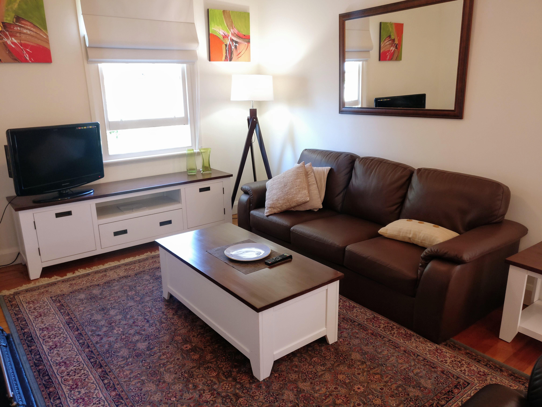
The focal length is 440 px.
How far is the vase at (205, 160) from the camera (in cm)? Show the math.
Endpoints: (205, 147), (205, 173)
Physical size ≈ 25.8 cm
Apparent size = 173 − 147 = 26 px
Distance from the camera = focal length × physical size ÷ apparent size = 440 × 25.8 ÷ 26 = 436.6 cm
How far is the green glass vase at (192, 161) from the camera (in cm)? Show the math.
Endpoints: (190, 148), (192, 174)
Physical size ≈ 26.8 cm
Apparent size = √((192 − 190)² + (174 − 148)²) = 26 px
Distance from the camera = focal length × physical size ÷ apparent size = 440 × 26.8 ÷ 26 = 453.5 cm
